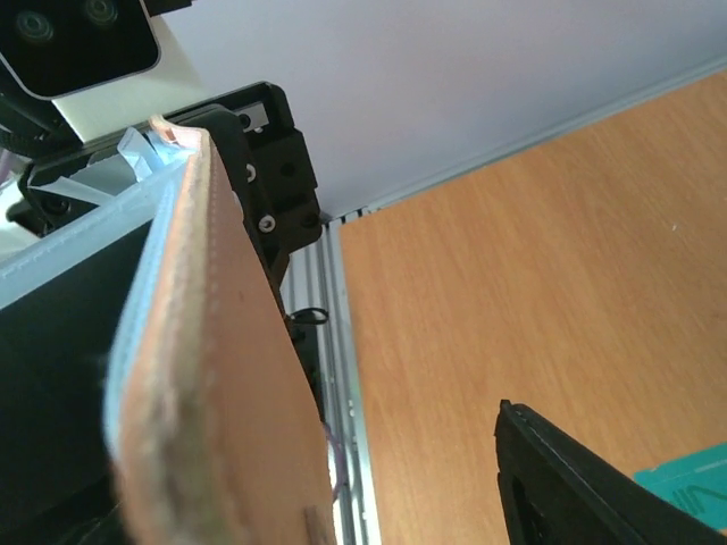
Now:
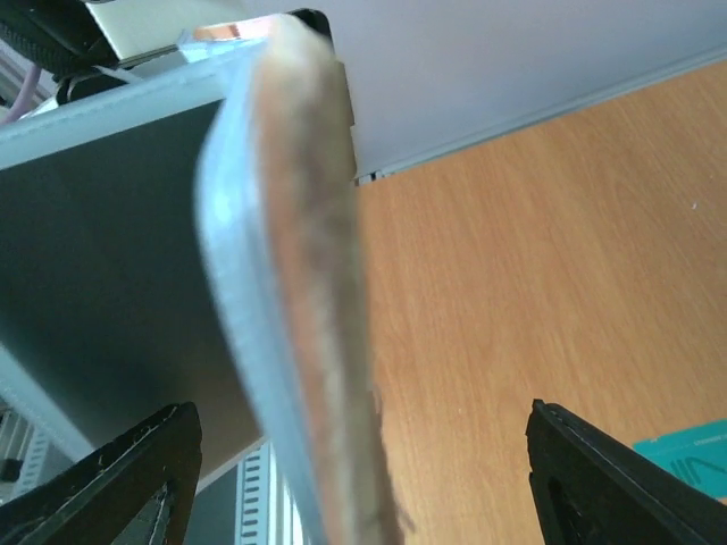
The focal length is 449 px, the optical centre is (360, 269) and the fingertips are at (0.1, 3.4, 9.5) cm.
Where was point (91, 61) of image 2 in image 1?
[58, 142]
